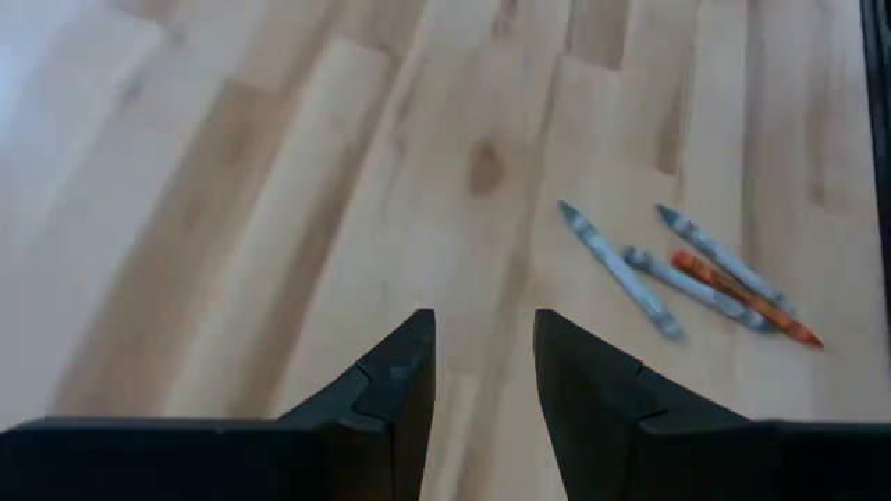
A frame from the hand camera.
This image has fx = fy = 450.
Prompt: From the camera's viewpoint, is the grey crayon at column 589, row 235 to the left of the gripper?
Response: No

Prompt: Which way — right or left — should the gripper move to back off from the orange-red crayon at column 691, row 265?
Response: Left

